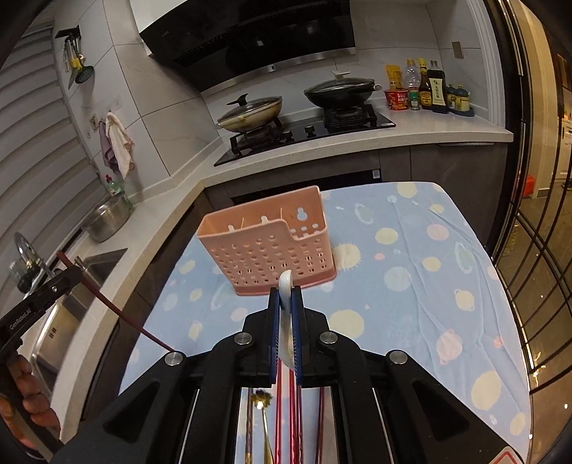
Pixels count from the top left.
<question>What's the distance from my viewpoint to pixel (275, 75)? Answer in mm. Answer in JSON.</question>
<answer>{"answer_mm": 1013}</answer>
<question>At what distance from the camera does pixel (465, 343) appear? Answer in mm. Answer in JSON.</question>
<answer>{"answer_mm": 199}</answer>
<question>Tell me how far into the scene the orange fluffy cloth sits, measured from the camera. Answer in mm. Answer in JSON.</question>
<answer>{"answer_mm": null}</answer>
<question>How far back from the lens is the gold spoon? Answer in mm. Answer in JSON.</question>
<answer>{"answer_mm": 222}</answer>
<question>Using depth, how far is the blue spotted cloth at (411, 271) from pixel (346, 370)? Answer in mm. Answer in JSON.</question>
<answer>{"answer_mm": 318}</answer>
